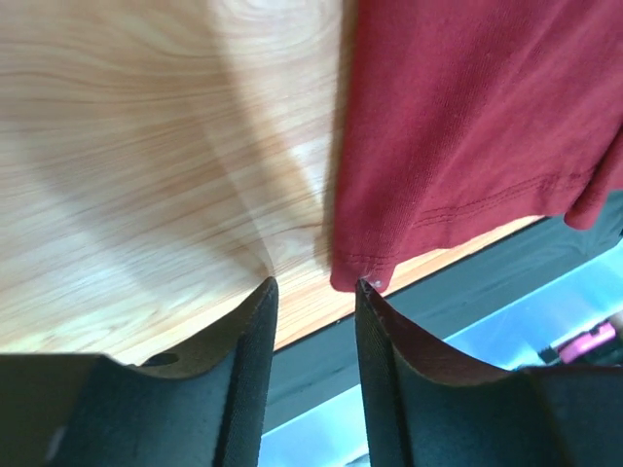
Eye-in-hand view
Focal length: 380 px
Camera-to-surface at (x=80, y=173) range? I need it in cm.
Answer: 8.6 centimeters, roughly.
For this image, determine the depth of the surface at (x=159, y=311). I need it in cm.
Answer: It's 13.5 centimeters away.
How far off is the surface at (x=573, y=28) from whoever took this picture? I need it in cm.
Answer: 11.0 centimeters, roughly.
Depth to the surface at (x=39, y=194), please. I need it in cm.
Answer: The surface at (x=39, y=194) sits about 8.5 centimeters away.
